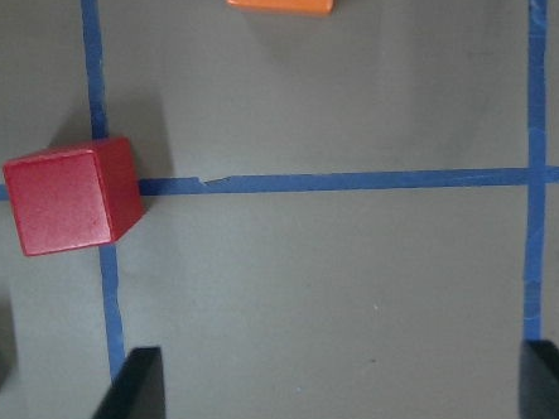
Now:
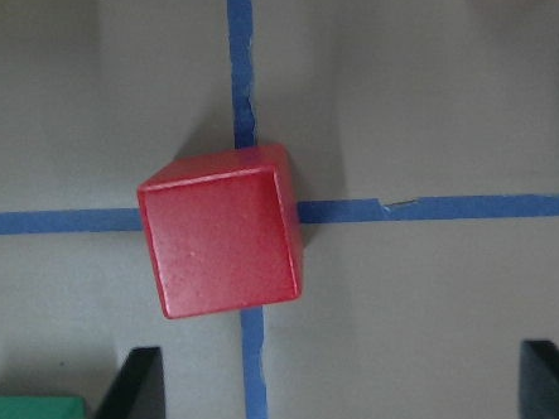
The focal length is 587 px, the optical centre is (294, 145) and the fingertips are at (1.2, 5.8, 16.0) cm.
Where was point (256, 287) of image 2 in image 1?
[85, 233]
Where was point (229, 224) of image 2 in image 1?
[65, 189]
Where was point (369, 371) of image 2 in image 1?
[196, 307]
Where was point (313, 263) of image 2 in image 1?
[152, 225]
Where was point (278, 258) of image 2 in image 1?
[99, 212]
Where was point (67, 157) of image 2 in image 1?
out of view
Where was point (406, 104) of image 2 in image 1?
[215, 107]
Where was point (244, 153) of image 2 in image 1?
[91, 142]
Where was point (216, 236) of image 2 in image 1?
[57, 198]
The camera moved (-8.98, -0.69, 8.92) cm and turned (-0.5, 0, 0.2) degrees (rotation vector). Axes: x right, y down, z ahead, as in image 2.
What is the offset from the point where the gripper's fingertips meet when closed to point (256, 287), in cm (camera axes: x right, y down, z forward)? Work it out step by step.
Match in image 1: (85, 233)
Lens distortion: small
Corrected for the turn = (85, 233) rotated by (0.5, 0, -0.2) degrees = (86, 228)
Disparity in x = 86 − 256 = -170 px
Pixels from centre = 86 − 294 = -208 px
Depth = (focal length × move right − pixels from centre × move ahead) ÷ disparity = (587 × (-8.98) − (-208) × 8.92) ÷ (-170) = (-5271.26 − (-1855.36)) ÷ (-170) = -3415.9 ÷ (-170) = 20.1 cm
Right of the camera = (x − centre x) × depth ÷ focal length = (256 − 294) × 20.1 ÷ 587 = -1.3 cm
Down from the camera = (y − centre y) × depth ÷ focal length = (287 − 145) × 20.1 ÷ 587 = 4.9 cm
Offset = (right, down, depth) − fingertips = (-1.3, 4.9, 20.1) − (1.2, 5.8, 16.0) = (-2.5, -0.9, 4.1) cm
Would the fingertips close on that exact spot? no
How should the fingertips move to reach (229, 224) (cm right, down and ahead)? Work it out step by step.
Match in image 1: (65, 189)
Lens distortion: small
Corrected for the turn = (65, 189) rotated by (0.5, 0, -0.2) degrees = (65, 185)
Disparity in x = 65 − 229 = -164 px
Pixels from centre = 65 − 294 = -229 px
Depth = (focal length × move right − pixels from centre × move ahead) ÷ disparity = (587 × (-8.98) − (-229) × 8.92) ÷ (-164) = (-5271.26 − (-2042.68)) ÷ (-164) = -3228.58 ÷ (-164) = 19.7 cm
Right of the camera = (x − centre x) × depth ÷ focal length = (229 − 294) × 19.7 ÷ 587 = -2.2 cm
Down from the camera = (y − centre y) × depth ÷ focal length = (224 − 145) × 19.7 ÷ 587 = 2.7 cm
Offset = (right, down, depth) − fingertips = (-2.2, 2.7, 19.7) − (1.2, 5.8, 16.0) = (-3.4, -3.1, 3.7) cm
Would the fingertips close on that exact spot? no
